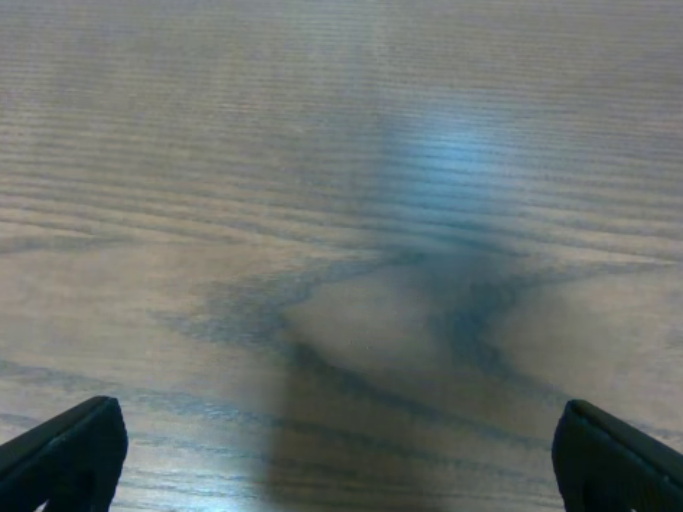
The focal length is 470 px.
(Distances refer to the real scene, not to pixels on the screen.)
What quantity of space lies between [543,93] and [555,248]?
9.0 centimetres

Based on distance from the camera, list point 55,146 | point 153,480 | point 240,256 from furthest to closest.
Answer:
point 55,146 → point 240,256 → point 153,480

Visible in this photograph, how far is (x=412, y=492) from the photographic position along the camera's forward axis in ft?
0.589

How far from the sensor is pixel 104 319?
20.7 cm

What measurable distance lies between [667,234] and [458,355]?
11.6cm

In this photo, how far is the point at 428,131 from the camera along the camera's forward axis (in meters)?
0.242

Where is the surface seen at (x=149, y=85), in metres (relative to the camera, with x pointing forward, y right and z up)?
(0.257, -0.107, 0.094)

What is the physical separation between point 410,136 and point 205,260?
0.119 m

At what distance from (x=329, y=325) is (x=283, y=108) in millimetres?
120

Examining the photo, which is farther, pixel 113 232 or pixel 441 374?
pixel 113 232

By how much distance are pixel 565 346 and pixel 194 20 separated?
26.5cm

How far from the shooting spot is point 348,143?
240mm

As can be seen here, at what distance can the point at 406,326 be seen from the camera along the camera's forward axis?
0.669 feet

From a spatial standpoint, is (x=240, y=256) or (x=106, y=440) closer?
(x=106, y=440)

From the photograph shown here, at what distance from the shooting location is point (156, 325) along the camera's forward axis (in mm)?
206

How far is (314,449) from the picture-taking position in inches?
7.33

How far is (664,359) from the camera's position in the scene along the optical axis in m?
0.196

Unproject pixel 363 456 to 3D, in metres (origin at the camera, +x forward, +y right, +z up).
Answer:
(0.185, 0.008, -0.079)

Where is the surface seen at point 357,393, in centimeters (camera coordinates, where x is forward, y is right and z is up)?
(19.4, 0.6, -5.7)

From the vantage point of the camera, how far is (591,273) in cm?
21.1

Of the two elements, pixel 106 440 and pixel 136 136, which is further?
pixel 136 136

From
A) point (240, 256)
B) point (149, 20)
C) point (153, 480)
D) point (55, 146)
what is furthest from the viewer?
point (149, 20)

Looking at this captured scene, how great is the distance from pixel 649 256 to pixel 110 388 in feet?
0.805
